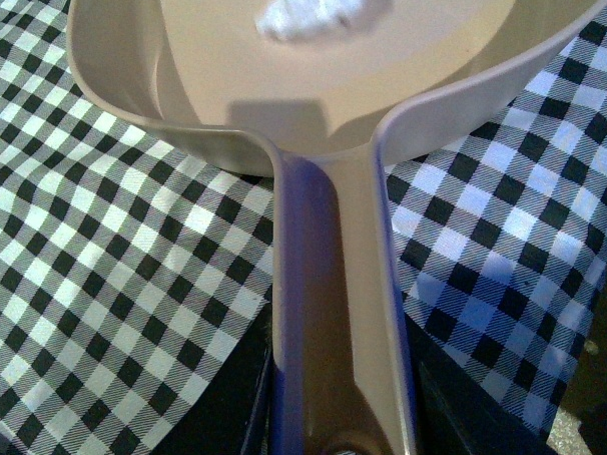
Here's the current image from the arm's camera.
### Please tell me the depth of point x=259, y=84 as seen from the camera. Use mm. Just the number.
184

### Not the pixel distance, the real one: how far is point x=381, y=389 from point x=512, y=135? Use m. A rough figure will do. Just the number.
0.13

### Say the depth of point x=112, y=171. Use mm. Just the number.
197

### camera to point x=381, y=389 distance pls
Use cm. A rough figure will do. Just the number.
8

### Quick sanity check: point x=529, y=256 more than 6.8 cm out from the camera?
Yep.

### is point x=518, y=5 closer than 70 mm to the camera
Nope.

